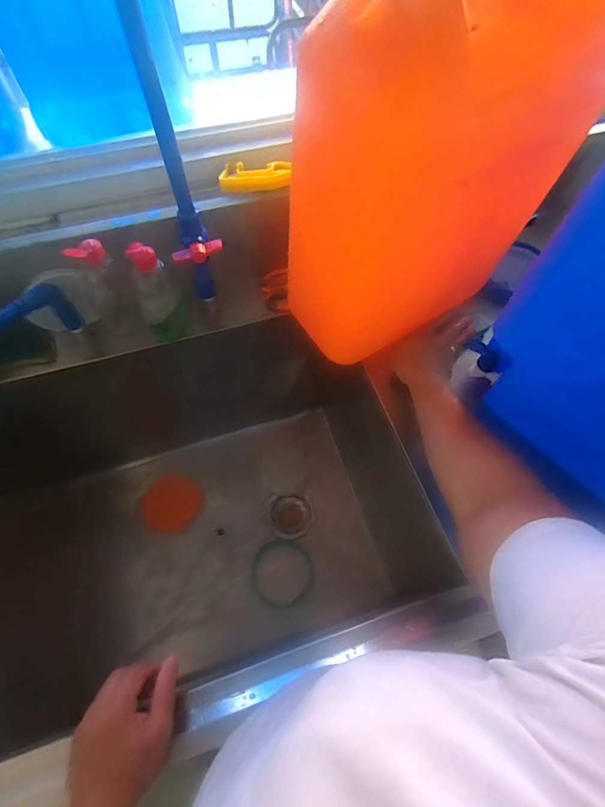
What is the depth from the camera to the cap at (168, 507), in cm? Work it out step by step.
Edge pixels: (140, 503), (202, 503)
True span parallel to the image plane ≈ 13.4 cm
Apparent span = 202 − 140 = 62 px
Focal length ≈ 410 px
Depth = focal length × true span / apparent span = 410 × 13.4 / 62 = 88.6 cm
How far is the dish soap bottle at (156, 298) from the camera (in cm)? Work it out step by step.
Edge pixels: (137, 242), (174, 340)
True span parallel to the image plane ≈ 15.2 cm
Apparent span = √((174 − 137)² + (340 − 242)²) = 105 px
Depth = focal length × true span / apparent span = 410 × 15.2 / 105 = 59.4 cm
